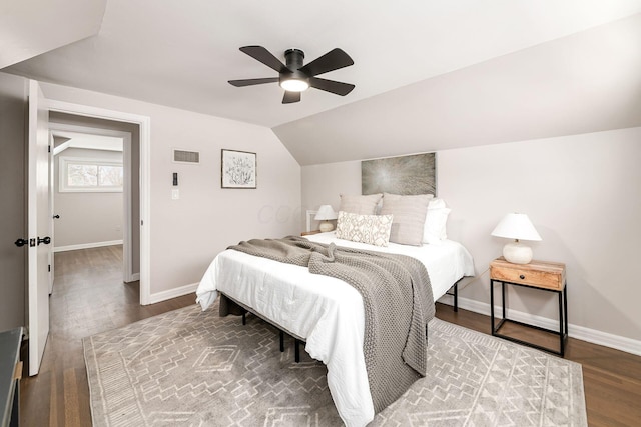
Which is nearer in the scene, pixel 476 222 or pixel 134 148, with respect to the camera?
pixel 476 222

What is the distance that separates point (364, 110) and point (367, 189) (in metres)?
1.13

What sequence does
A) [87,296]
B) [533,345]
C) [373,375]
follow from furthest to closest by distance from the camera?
[87,296], [533,345], [373,375]

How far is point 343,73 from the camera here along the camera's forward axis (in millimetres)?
2400

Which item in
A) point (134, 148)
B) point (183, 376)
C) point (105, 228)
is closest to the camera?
point (183, 376)

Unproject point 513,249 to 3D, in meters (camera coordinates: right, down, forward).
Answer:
(1.69, 0.32, 2.45)

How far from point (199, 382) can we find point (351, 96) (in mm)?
2831

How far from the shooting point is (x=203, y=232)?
372cm

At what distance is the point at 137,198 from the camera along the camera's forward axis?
416 cm

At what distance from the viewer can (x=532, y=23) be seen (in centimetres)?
169

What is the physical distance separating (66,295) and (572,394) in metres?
5.06

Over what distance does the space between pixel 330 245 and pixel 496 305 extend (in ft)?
6.33

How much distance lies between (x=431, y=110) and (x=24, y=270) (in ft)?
13.3

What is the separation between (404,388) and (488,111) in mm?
2397

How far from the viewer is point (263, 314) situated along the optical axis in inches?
79.5

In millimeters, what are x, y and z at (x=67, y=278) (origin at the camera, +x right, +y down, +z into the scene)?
(-3804, 979, 4211)

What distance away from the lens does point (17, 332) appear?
1.09 metres

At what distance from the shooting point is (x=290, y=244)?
2676 mm

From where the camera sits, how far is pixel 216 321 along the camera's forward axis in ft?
9.10

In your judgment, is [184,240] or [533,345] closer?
[533,345]

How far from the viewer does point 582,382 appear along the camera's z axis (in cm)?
186

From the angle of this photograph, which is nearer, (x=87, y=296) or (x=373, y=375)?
(x=373, y=375)

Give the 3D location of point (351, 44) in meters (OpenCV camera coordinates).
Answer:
(0.21, -1.19, 1.96)
